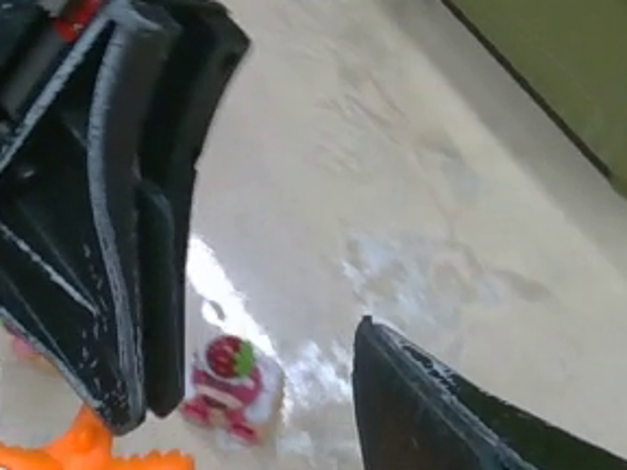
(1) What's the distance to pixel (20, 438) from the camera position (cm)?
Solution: 46.2 cm
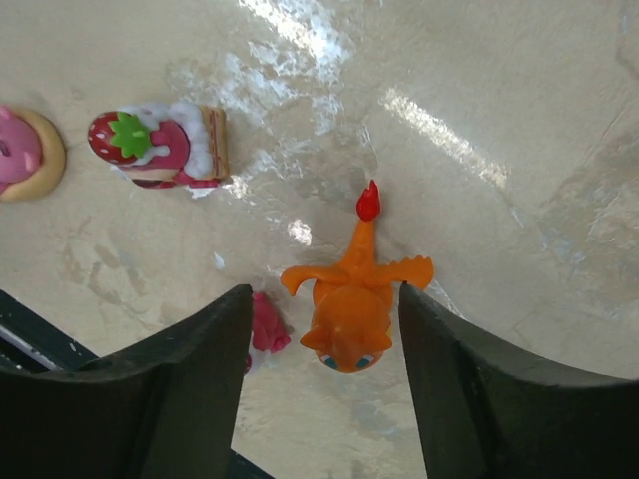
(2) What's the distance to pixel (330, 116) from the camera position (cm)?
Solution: 20.6 cm
